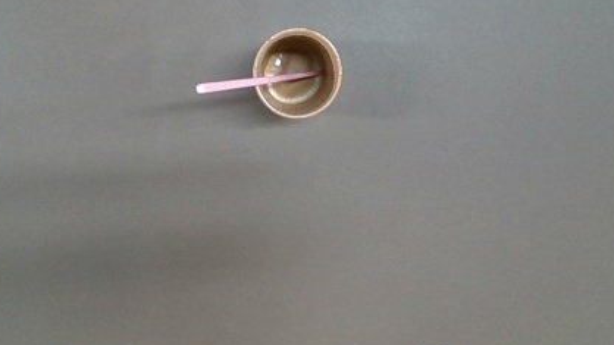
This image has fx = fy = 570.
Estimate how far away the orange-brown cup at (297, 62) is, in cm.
57.6
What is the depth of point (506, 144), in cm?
64.2
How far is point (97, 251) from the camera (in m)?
0.656
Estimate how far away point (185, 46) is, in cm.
62.3
